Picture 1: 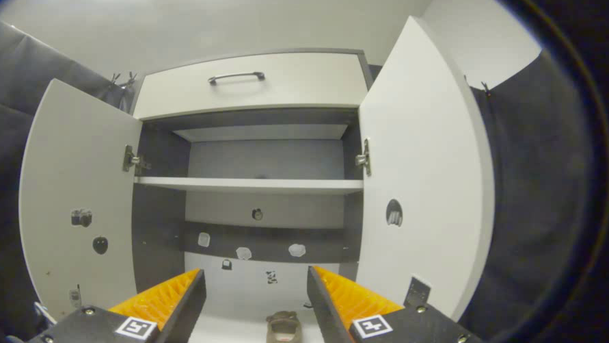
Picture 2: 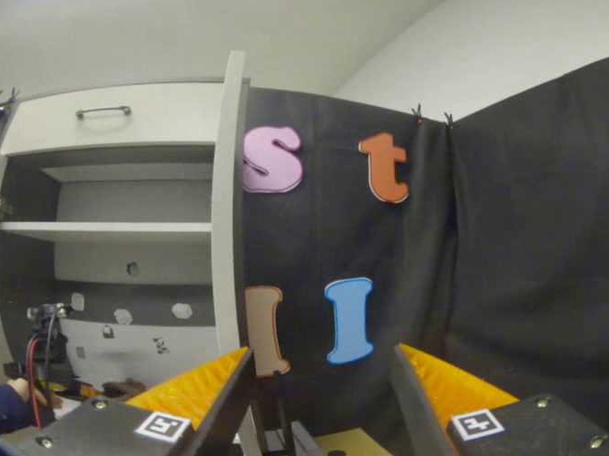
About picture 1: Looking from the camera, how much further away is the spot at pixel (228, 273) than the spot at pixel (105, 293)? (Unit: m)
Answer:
0.352 meters
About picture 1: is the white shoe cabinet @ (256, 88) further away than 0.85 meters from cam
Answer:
No
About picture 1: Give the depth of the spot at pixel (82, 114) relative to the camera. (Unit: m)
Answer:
0.207 meters
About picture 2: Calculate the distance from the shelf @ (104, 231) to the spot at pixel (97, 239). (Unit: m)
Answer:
0.172 meters
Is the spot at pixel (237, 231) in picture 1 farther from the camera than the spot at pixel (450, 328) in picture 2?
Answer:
No
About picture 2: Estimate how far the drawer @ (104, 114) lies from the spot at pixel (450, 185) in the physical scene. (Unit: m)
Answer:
0.986 meters
